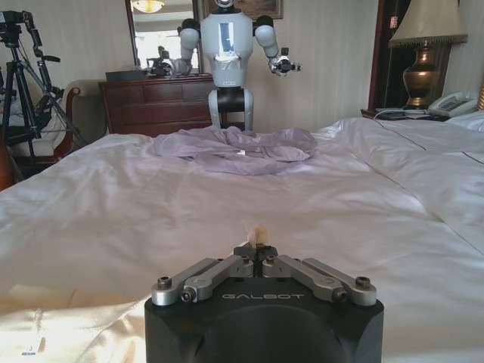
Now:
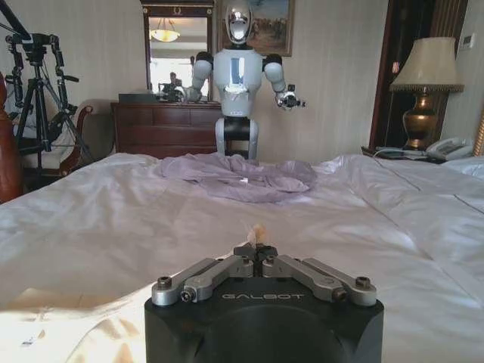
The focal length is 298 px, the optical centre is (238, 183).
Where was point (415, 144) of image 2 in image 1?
[417, 103]
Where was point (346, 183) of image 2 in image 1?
[348, 148]
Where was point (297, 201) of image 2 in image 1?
[298, 170]
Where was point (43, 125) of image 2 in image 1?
[29, 111]
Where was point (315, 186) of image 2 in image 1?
[316, 153]
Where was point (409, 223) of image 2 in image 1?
[416, 185]
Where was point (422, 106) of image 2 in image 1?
[423, 61]
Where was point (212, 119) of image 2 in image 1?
[205, 91]
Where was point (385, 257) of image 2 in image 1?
[393, 223]
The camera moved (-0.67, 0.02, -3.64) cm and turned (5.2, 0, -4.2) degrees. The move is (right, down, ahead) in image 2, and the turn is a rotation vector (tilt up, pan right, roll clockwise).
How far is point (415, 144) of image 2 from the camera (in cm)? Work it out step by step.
Match in image 1: (417, 103)
Lens distortion: small
With the camera's turn undone = (417, 103) rotated by (-5.2, 0, 4.2) degrees = (418, 144)
Shift in x = 418 - 415 = 3 px, too small to triangulate
Depth by eye ≈ 206.3 cm
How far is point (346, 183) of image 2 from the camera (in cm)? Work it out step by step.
Match in image 1: (348, 148)
Lens distortion: small
With the camera's turn undone = (348, 148) rotated by (-5.2, 0, 4.2) degrees = (349, 183)
Shift in x = 349 - 346 = 3 px, too small to triangulate
Depth by eye ≈ 116.3 cm
